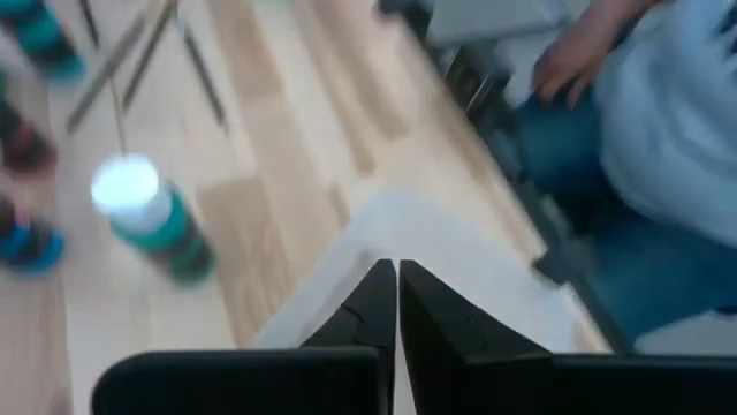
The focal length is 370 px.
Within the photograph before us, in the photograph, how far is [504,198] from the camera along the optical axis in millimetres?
303

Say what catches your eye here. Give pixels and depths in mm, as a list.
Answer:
- seated person [656, 150]: 539 mm
- teal bottle [156, 219]: 168 mm

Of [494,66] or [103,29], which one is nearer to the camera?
[494,66]

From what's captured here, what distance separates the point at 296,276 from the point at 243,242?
0.143 feet

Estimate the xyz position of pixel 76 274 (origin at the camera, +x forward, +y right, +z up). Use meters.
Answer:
(0.230, -0.184, -0.040)

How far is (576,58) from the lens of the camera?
1.926 feet

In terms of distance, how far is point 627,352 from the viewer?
25.7 centimetres

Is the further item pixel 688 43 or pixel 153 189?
pixel 688 43

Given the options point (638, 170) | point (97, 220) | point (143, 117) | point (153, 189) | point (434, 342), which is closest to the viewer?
point (434, 342)

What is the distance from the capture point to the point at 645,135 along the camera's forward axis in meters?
0.548

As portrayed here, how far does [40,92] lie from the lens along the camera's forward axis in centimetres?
28.6

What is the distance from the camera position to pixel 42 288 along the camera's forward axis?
0.224m

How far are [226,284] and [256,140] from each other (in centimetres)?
11.6

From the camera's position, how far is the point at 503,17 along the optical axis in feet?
5.102

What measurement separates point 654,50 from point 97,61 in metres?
0.688

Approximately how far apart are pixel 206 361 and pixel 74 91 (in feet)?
1.159

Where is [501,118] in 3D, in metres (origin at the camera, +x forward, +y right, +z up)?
(0.305, 0.107, 0.076)

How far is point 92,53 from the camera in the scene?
0.309 meters
